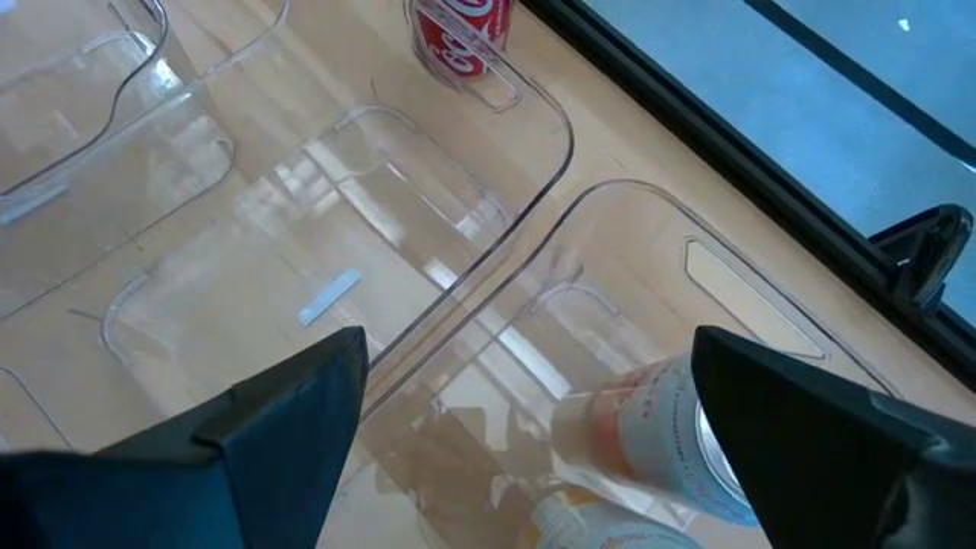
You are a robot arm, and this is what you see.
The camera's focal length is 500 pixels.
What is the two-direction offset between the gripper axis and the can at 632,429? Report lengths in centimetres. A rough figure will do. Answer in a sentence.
To center the can at 632,429 on the tool axis, the gripper moves 5 cm right and 9 cm down.
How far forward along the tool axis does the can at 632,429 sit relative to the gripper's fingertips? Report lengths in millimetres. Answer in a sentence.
The axial distance from the jaws to the can at 632,429 is 90 mm.
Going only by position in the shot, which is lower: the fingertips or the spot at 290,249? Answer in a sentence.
In the shot, the fingertips appear lower than the spot at 290,249.
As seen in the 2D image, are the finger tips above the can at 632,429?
Yes.
